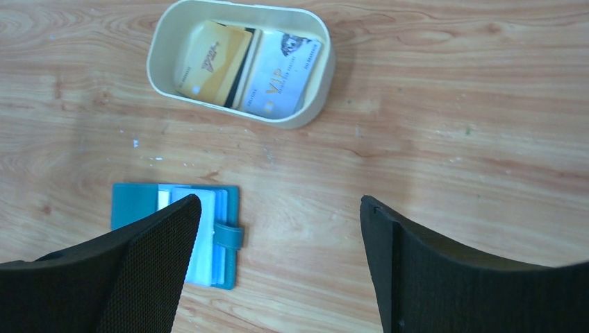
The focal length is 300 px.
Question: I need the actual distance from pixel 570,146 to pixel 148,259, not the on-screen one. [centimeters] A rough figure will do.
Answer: 29 cm

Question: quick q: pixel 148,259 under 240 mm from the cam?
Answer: yes

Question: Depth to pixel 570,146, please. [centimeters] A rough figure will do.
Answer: 22 cm

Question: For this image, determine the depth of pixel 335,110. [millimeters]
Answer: 285 mm

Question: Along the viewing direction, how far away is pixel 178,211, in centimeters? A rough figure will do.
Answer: 12 cm

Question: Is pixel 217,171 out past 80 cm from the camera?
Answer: no

